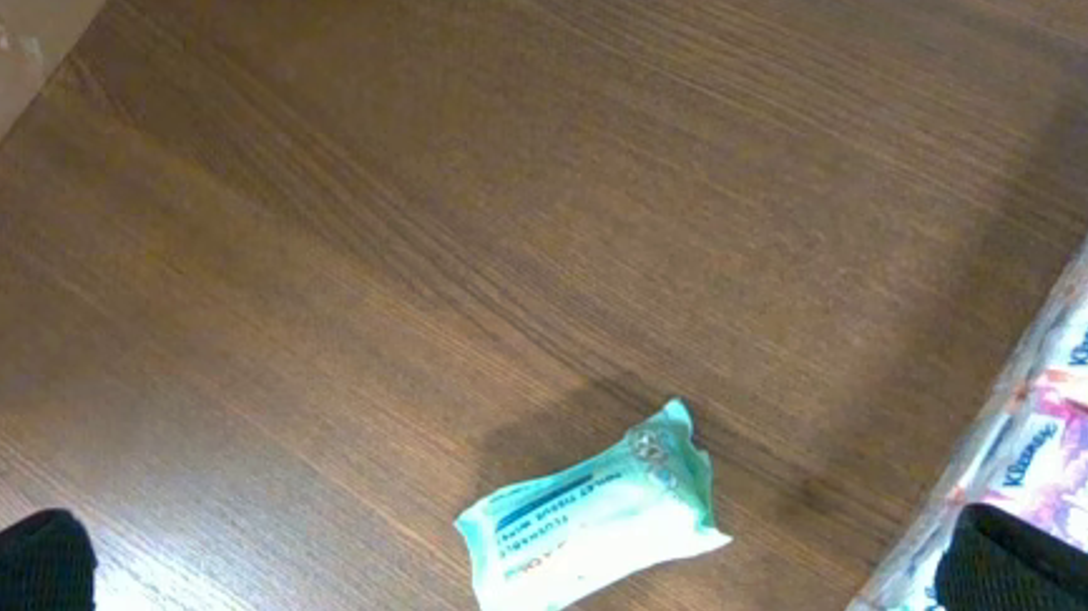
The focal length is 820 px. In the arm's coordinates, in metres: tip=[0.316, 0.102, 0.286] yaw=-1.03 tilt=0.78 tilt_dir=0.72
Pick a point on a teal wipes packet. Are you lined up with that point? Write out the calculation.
Teal wipes packet: pixel (574, 529)
Going straight down, the gripper lands at: (653, 535)
Offset right in the picture: about -0.033 m
Offset up in the picture: about 0.002 m
Picture right, in the arm's axes = (cos(yaw), sin(yaw)) = (cos(-1.03), sin(-1.03)) = (0.515, -0.857)
Picture up, in the arm's axes = (-sin(yaw), cos(yaw)) = (0.857, 0.515)
Move = offset right * picture right + offset up * picture up = -0.033 * (0.515, -0.857) + 0.002 * (0.857, 0.515) = (-0.015, 0.029) m
Target = tip + move = (0.316, 0.102) + (-0.015, 0.029) = (0.301, 0.131) m
Length of the move = sqrt((-0.015)^2 + 0.029^2) = 0.033 m
Lined up (within 0.02 m)? 0.033 >= 0.02, so no
